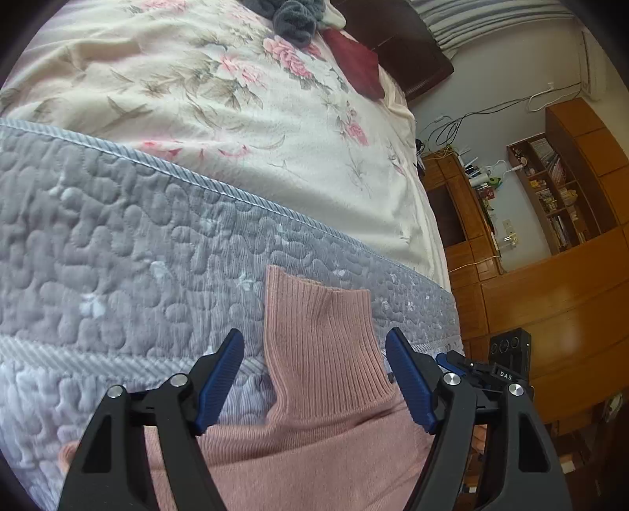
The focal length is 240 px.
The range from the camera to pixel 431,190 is 183.0 cm.
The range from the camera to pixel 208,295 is 18.2 cm.
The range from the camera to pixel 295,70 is 39.2 cm.
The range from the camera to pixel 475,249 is 148.4 cm.
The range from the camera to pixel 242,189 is 22.2 cm.
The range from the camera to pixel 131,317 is 12.8 cm.
